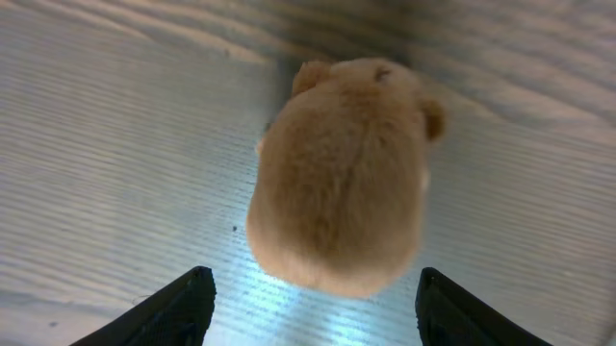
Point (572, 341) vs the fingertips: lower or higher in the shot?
lower
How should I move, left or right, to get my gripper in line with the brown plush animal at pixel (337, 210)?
right
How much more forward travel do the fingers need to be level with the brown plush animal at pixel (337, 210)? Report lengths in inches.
1.0 in
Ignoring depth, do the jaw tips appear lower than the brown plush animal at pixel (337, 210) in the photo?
yes
